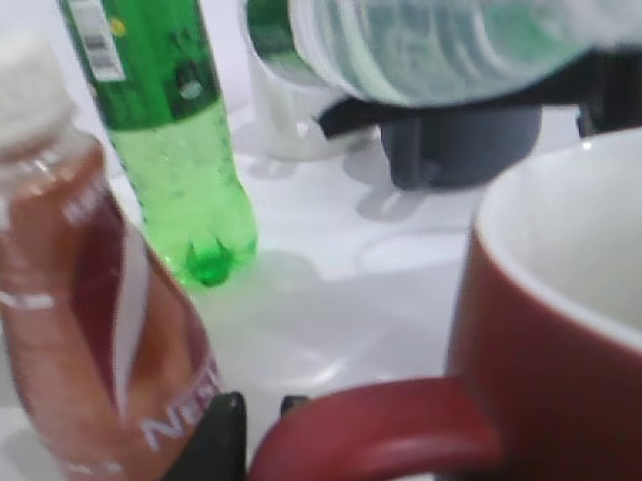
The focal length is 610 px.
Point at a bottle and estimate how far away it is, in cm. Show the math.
Position in the image: (114, 370)
Opposite edges: (0, 304), (139, 234)
Size in the image = sqrt((139 - 0)^2 + (304 - 234)^2) = 156 px
True size ≈ 3.7 cm
Depth = focal length * true size / size in the image = 610 * 3.7 / 156 = 14.5 cm
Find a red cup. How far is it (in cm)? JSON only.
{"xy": [528, 433], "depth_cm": 7.2}
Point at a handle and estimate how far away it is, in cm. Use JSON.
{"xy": [353, 439], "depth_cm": 7.4}
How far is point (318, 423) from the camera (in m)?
0.077
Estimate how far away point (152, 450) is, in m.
0.161
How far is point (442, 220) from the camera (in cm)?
32.5
